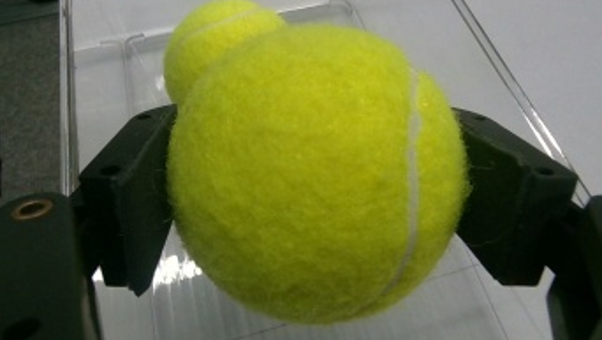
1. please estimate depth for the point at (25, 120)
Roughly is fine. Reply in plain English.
The distance from the camera to the point at (25, 120) is 94 centimeters.
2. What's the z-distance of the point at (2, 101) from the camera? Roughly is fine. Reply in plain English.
From the look of it, the point at (2, 101) is 96 centimeters from the camera.
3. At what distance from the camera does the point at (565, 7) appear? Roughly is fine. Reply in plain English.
The distance between the lens and the point at (565, 7) is 26 centimeters.
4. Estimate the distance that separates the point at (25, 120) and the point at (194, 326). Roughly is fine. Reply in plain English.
The segment joining the point at (25, 120) and the point at (194, 326) has a length of 104 centimeters.
